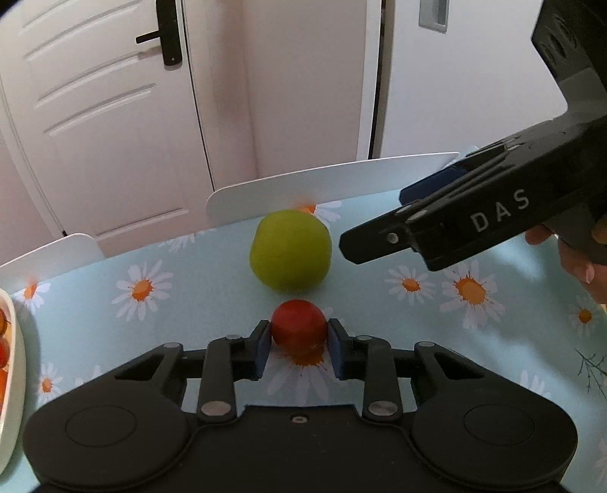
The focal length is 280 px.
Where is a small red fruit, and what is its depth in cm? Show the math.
Pixel: (298, 324)
Edge pixels: (292, 299), (304, 354)
Span in pixels = sqrt((304 - 292)**2 + (354 - 299)**2) = 56 px
Real span ~ 3.1 cm
Depth = focal length * real span / span in pixels = 280 * 3.1 / 56 = 15.5 cm
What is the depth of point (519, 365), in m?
0.143
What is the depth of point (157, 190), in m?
1.049
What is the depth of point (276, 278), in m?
0.169
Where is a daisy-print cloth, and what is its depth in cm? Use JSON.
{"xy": [507, 307], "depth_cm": 17.6}
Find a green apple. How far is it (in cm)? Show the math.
Pixel: (289, 257)
Edge pixels: (286, 292), (294, 210)
Span in pixels = sqrt((294 - 286)**2 + (292 - 210)**2) = 82 px
Real span ~ 5.1 cm
Depth = focal length * real span / span in pixels = 280 * 5.1 / 82 = 17.4 cm
